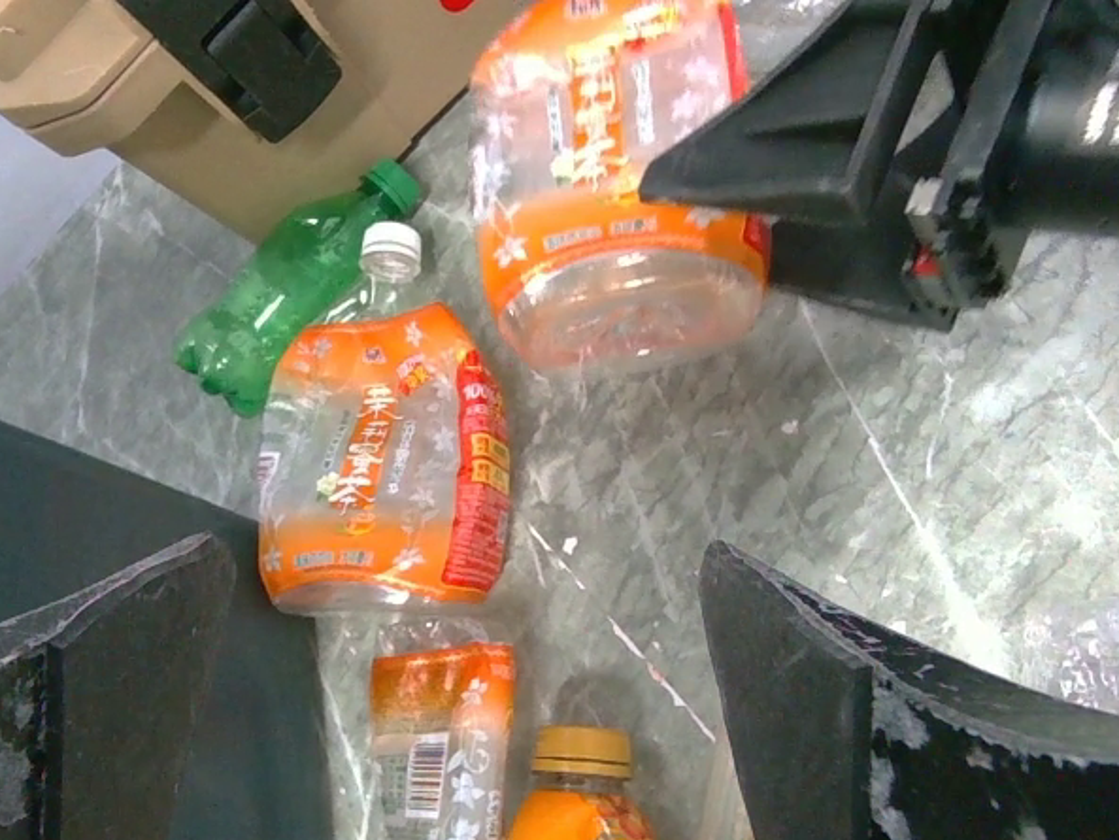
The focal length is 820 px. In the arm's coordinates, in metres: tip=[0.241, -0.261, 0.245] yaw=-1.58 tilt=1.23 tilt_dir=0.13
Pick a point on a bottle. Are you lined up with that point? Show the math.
Bottle: pixel (300, 268)
Spot straight below the gripper: (672, 657)
Offset right in the image ≈ -0.174 m
Offset up in the image ≈ 0.197 m
Image right, in the arm's axes = (cos(yaw), sin(yaw)) = (cos(-1.58), sin(-1.58)) = (-0.009, -1.000)
Image up, in the arm's axes = (-sin(yaw), cos(yaw)) = (1.000, -0.009)
Move = offset right · image right + offset up · image up = -0.174 · (-0.009, -1.000) + 0.197 · (1.000, -0.009) = (0.199, 0.172) m
New position = tip + move = (0.241, -0.261) + (0.199, 0.172) = (0.440, -0.089) m
Length of the move = √(0.199² + 0.172²) = 0.263 m
Lined up (within 0.02 m)? 0.263 ≥ 0.02, so no
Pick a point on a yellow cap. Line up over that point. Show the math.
Yellow cap: pixel (578, 750)
Spot straight below the gripper: (672, 657)
Offset right in the image ≈ -0.033 m
Offset up in the image ≈ -0.037 m
Image right, in the arm's axes = (cos(yaw), sin(yaw)) = (cos(-1.58), sin(-1.58)) = (-0.009, -1.000)
Image up, in the arm's axes = (-sin(yaw), cos(yaw)) = (1.000, -0.009)
Move = offset right · image right + offset up · image up = -0.033 · (-0.009, -1.000) + (-0.037) · (1.000, -0.009) = (-0.037, 0.033) m
New position = tip + move = (0.241, -0.261) + (-0.037, 0.033) = (0.204, -0.228) m
Length of the move = √((-0.037)² + 0.033²) = 0.050 m
Lined up before the move (within 0.02 m)? 0.050 ≥ 0.02, so no
